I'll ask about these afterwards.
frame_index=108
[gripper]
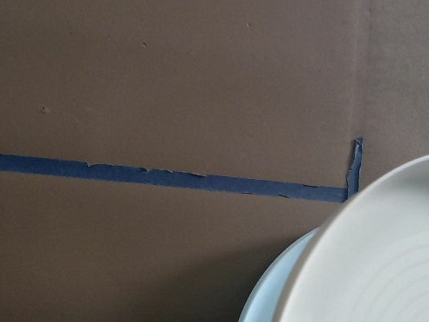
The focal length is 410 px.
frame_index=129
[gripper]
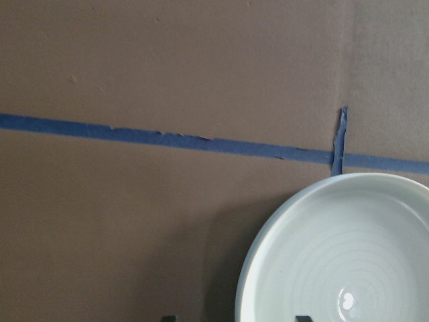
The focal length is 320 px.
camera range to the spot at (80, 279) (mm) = 206
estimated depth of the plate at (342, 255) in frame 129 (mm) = 224
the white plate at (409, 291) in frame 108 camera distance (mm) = 177
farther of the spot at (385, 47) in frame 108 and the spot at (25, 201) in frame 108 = spot at (385, 47) in frame 108
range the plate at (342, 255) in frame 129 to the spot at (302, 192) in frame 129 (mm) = 60
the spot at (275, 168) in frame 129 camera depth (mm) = 227
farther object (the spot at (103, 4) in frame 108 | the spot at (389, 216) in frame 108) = spot at (103, 4) in frame 108
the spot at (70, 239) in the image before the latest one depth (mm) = 233
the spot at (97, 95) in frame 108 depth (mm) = 245
